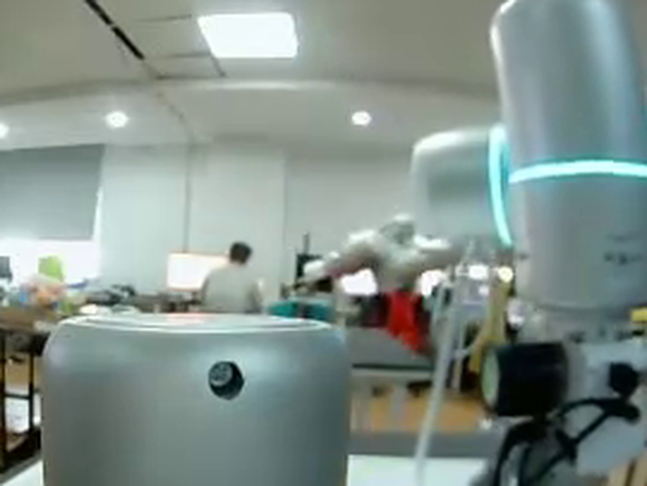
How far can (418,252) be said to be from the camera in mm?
1732

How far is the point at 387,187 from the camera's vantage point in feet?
17.410

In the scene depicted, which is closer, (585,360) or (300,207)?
(585,360)

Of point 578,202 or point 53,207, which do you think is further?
point 53,207

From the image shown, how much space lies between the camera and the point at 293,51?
3.504 meters

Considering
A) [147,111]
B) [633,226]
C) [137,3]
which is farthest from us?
[147,111]

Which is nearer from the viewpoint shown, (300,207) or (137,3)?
(137,3)

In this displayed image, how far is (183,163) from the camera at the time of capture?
501.2 cm

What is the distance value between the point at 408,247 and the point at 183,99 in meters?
3.071

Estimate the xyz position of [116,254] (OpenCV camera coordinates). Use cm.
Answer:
(-207.0, 10.8, 480.1)

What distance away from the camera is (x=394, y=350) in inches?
75.63

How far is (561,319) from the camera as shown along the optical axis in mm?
273

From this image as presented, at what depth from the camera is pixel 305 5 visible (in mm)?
2889

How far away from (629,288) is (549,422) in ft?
0.287

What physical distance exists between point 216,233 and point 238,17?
250.2 cm

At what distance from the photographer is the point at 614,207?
245 mm

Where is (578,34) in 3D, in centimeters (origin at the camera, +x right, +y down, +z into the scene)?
(15.2, -11.8, 24.8)

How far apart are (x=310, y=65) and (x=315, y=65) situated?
0.047m

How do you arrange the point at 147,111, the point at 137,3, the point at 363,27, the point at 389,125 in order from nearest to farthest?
1. the point at 137,3
2. the point at 363,27
3. the point at 147,111
4. the point at 389,125

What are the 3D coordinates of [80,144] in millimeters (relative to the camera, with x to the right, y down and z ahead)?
(-2506, -1082, 4838)

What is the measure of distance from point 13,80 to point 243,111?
2.079 metres

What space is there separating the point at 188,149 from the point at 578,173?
5102 millimetres

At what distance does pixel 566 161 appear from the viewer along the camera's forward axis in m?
0.255
